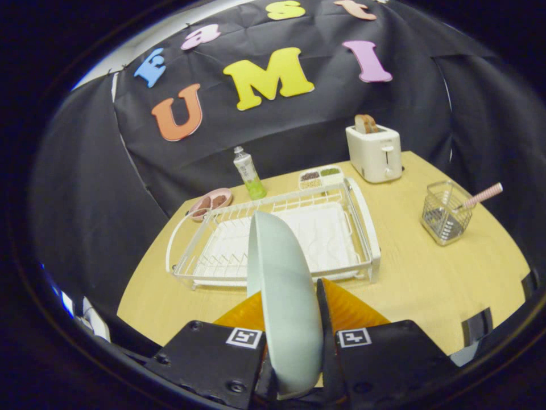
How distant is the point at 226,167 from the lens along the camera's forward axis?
34.65 inches

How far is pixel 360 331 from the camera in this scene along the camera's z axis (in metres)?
0.055

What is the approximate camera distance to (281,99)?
0.657m

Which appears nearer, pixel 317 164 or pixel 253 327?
pixel 253 327

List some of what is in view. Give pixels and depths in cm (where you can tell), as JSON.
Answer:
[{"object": "divided snack tray", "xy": [321, 177], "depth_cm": 64.9}, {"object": "pink striped handle", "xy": [482, 196]}, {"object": "small bottle", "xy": [248, 172], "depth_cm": 61.8}, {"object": "pink dish", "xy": [211, 203], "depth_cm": 77.1}, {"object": "small wire basket", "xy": [443, 215]}, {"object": "white wire dish rack", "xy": [360, 225]}]

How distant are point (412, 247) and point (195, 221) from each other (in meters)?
0.703

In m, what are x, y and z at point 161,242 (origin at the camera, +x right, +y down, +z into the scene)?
(-0.453, 0.161, 0.617)

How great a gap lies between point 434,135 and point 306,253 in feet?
3.052

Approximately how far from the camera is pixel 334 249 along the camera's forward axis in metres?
0.344

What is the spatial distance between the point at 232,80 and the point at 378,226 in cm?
86.4

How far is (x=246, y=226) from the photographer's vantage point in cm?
51.1

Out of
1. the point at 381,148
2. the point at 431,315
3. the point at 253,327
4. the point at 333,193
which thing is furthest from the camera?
the point at 333,193

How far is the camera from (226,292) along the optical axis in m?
0.337

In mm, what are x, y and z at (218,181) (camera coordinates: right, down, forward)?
(-294, -139, 937)

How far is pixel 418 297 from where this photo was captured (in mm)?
186

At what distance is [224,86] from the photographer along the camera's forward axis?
2.097 feet

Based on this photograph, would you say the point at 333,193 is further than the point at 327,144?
No

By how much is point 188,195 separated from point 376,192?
3.206 ft
